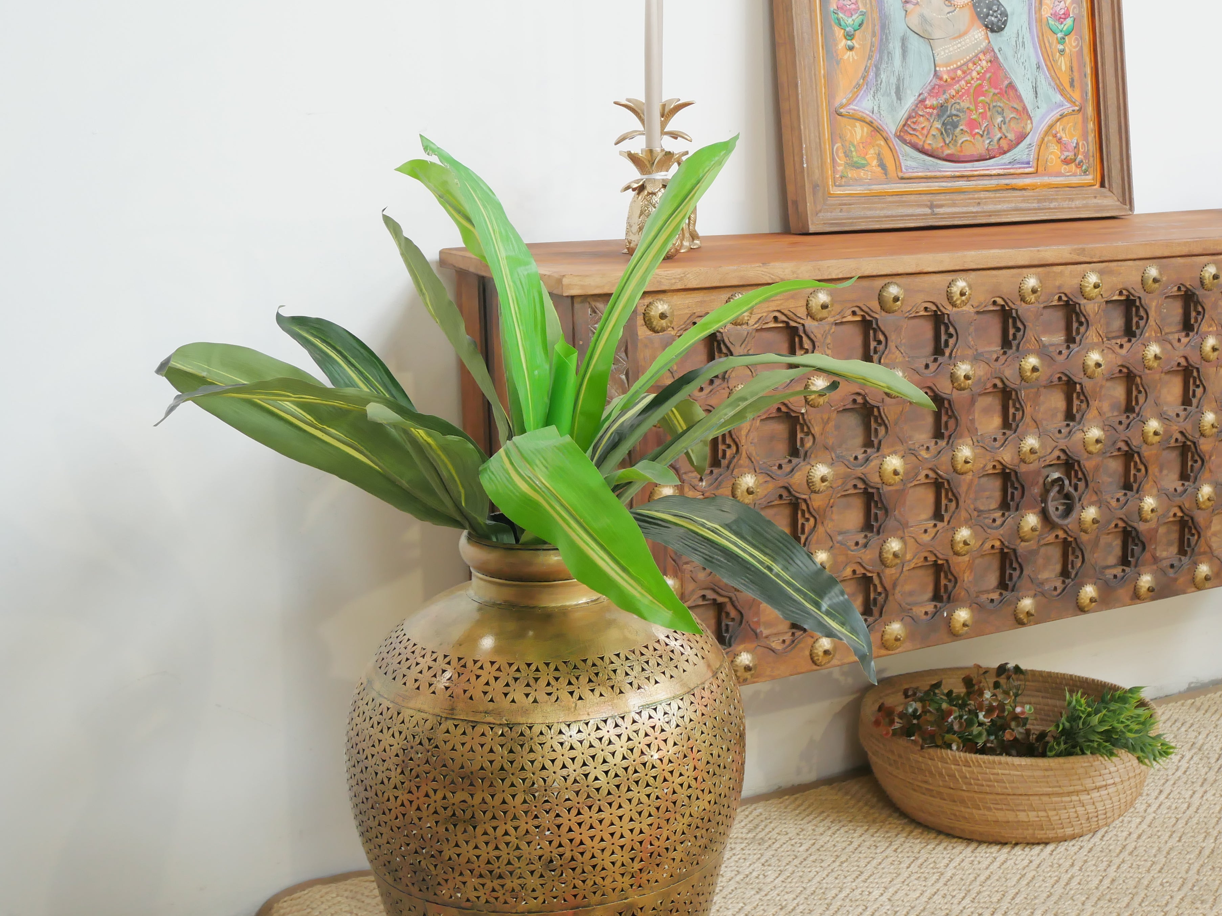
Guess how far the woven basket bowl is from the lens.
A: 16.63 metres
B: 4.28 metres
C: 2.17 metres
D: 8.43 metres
C
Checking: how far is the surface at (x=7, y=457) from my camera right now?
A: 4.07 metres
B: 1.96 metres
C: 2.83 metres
B
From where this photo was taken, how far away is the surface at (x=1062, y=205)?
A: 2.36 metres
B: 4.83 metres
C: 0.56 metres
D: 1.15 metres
A
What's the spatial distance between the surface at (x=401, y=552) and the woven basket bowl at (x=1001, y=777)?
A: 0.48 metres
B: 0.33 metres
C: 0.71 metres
C
